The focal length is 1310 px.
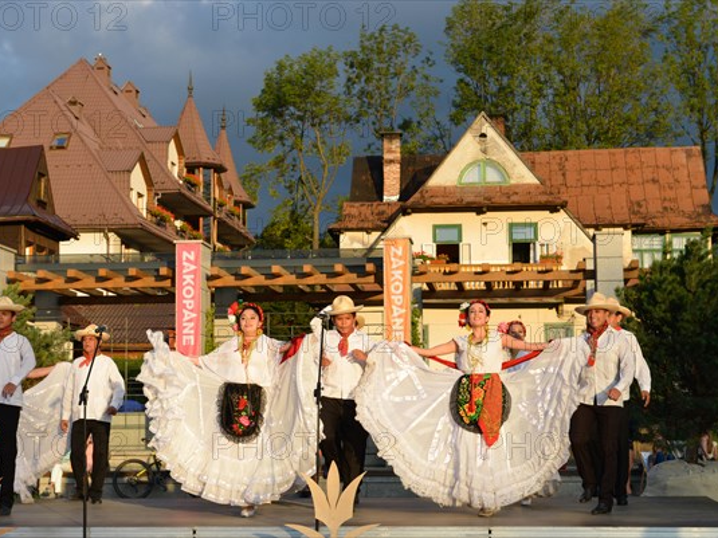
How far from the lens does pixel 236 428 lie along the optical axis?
37.9ft

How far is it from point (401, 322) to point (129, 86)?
3353cm

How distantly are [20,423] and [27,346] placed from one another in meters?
2.51

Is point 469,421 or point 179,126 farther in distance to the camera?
point 179,126

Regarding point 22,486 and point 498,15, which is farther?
point 498,15

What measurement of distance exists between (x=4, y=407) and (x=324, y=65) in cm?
4268

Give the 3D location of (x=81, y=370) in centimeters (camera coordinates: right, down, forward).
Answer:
(-283, 104, 1334)

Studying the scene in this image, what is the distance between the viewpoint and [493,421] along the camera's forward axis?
36.2ft

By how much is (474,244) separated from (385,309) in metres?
10.7

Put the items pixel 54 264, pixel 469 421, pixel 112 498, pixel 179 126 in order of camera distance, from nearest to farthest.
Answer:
pixel 469 421 < pixel 112 498 < pixel 54 264 < pixel 179 126

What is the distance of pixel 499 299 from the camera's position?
3830 centimetres

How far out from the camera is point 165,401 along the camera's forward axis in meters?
11.7

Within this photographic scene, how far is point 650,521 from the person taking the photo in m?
10.2

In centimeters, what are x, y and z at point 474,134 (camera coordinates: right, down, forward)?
(370, -430, 4211)

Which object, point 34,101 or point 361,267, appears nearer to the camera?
point 361,267

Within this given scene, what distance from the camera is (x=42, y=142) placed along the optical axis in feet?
156

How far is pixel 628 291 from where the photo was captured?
57.0 ft

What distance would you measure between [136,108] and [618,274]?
32.6m

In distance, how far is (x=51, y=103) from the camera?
1947 inches

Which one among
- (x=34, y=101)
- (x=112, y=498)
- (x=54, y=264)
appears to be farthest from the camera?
(x=34, y=101)

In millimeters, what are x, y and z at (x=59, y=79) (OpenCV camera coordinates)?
(-12117, -7661, 53049)

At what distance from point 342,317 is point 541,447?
6.79ft

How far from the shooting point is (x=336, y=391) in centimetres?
1161
